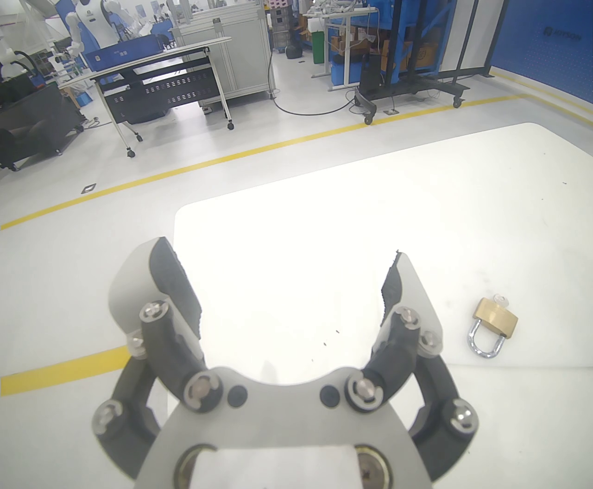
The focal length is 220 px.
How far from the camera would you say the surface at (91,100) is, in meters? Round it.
About 4.08 m.
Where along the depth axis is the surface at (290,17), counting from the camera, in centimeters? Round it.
394 cm or so.
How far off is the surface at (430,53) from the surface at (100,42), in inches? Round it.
Just about 151 in.
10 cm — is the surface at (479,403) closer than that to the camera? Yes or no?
no
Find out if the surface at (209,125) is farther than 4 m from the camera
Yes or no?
no
